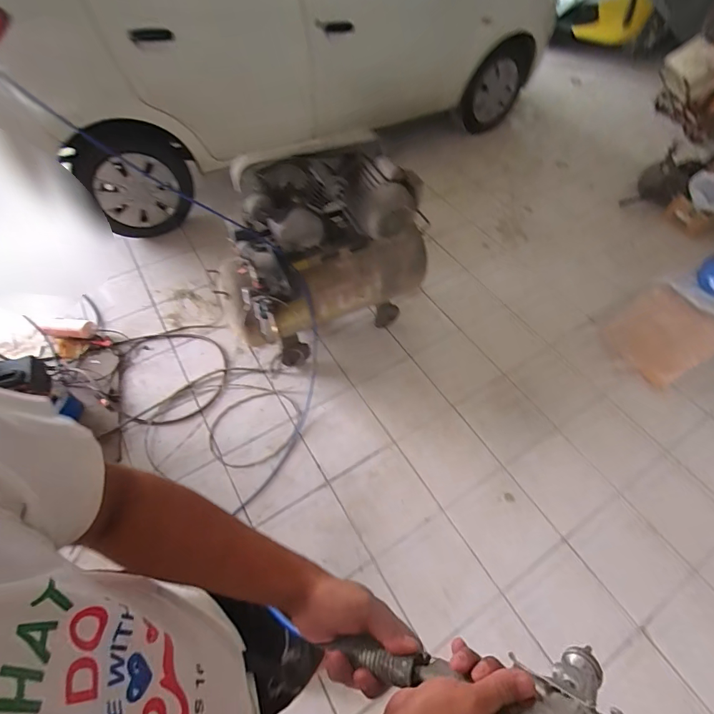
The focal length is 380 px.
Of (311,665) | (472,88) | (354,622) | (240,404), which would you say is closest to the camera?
(354,622)

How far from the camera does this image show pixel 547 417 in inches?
62.20

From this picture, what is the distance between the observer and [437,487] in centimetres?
141.3

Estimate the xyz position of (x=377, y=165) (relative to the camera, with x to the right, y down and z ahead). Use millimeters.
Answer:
(67, -631, 1264)

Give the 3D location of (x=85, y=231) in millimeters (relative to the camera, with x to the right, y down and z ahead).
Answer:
(-1429, -661, 2016)

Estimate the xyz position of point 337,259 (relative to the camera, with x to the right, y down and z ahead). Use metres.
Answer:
(-0.072, -0.356, 1.396)

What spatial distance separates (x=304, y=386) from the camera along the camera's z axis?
159.6cm

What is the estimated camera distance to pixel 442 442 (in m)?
1.478

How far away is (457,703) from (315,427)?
1.244m

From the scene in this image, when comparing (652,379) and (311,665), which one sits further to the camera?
(652,379)

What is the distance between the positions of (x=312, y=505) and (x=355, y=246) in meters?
0.947

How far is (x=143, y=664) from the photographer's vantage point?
258mm

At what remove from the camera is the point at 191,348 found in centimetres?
167.5

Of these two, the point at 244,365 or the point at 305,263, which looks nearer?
the point at 305,263

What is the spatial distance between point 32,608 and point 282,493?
1.235 meters

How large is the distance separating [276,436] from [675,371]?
161.5 centimetres

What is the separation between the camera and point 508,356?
5.767ft

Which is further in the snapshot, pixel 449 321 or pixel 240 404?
pixel 449 321

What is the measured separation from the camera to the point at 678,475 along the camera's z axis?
1.439 meters

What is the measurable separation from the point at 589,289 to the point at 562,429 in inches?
29.59

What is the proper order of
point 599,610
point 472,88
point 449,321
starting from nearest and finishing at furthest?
1. point 599,610
2. point 449,321
3. point 472,88

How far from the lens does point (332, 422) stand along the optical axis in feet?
5.004

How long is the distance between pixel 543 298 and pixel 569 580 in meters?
1.210
